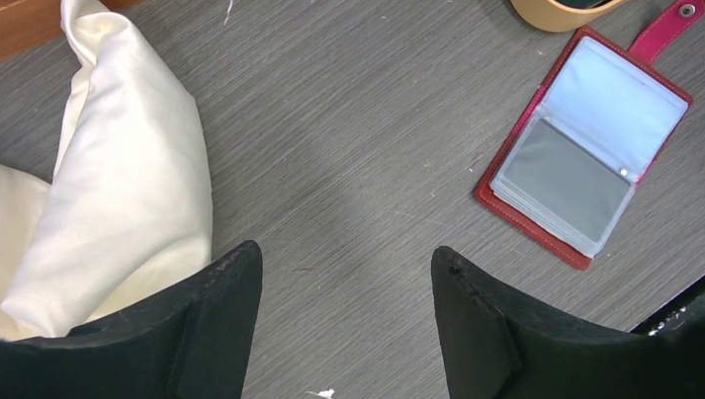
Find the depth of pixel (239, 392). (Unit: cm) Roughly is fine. 12
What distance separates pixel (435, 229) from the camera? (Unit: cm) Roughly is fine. 32
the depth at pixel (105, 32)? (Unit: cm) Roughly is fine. 27
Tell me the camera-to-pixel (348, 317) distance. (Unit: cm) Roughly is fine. 31
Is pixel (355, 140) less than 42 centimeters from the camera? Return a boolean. true
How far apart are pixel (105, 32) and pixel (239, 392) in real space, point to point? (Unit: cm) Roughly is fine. 25
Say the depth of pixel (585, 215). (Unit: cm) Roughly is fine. 31
